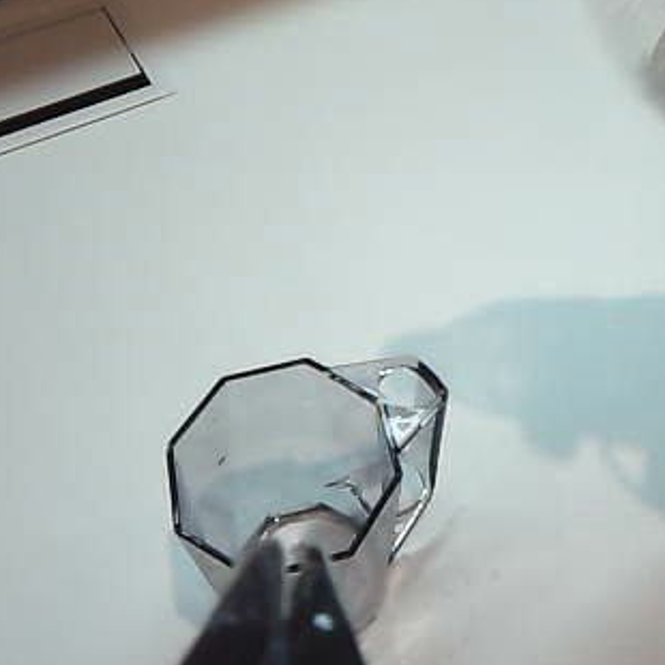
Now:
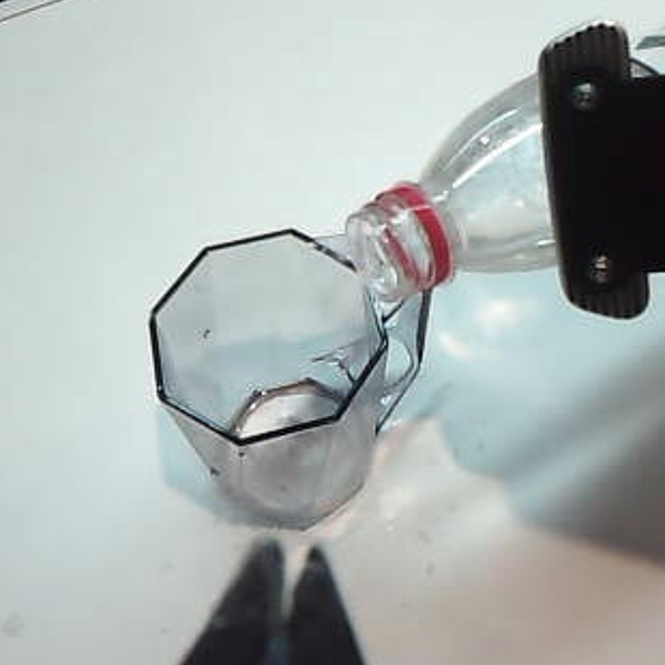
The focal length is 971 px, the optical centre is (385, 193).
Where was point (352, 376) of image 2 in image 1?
[366, 502]
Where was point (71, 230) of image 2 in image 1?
[88, 353]
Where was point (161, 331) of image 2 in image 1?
[178, 462]
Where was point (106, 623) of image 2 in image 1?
out of view
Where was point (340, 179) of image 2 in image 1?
[352, 300]
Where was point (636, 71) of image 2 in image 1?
moved
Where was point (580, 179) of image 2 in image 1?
moved
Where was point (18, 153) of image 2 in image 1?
[38, 276]
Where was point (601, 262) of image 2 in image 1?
moved
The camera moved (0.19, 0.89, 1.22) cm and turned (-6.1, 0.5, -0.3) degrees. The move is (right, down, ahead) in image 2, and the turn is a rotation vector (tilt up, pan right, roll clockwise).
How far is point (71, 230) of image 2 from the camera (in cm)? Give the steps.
Match in image 1: (88, 353)
Lens distortion: small
With the camera's turn undone = (88, 353) rotated by (6.1, -0.5, 0.3) degrees = (82, 247)
Disparity in y = 247 - 230 = 17 px
Pixels from centre = 247 - 193 = 54 px
Depth = (focal length * move down - pixels from centre * move ahead) / disparity = (971 * 0.89 - 54 * 1.22) / 17 = (864.19 - 65.88) / 17 = 798.31 / 17 = 47.0 cm
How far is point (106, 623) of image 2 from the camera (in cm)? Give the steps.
Match in image 1: out of view, so can't triangulate
Estimated depth ≈ 36.9 cm
